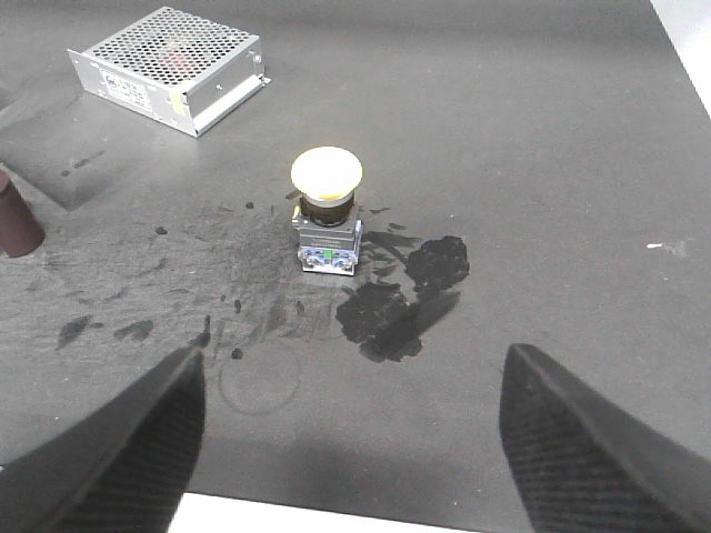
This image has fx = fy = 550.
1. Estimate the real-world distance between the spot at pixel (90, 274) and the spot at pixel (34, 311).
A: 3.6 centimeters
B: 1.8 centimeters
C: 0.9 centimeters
A
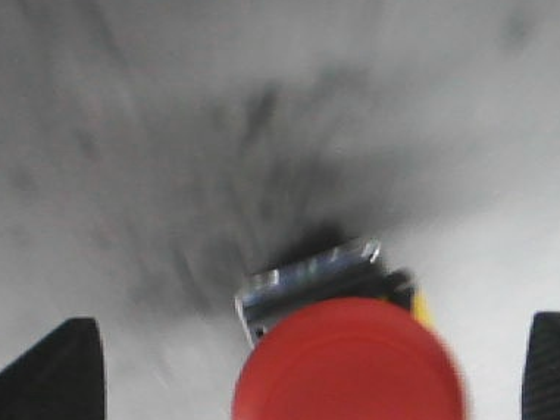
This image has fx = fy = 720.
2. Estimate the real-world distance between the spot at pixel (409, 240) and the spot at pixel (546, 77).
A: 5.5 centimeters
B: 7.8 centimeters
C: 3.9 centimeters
A
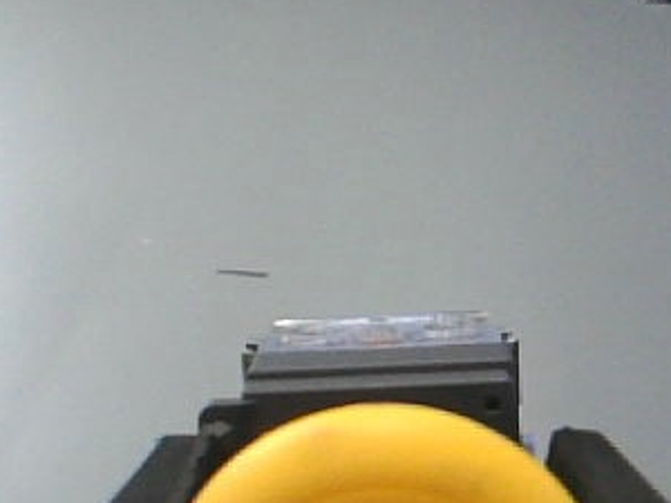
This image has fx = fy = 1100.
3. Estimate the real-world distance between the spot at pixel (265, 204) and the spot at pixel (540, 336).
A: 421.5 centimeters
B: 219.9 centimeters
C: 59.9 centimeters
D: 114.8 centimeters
C
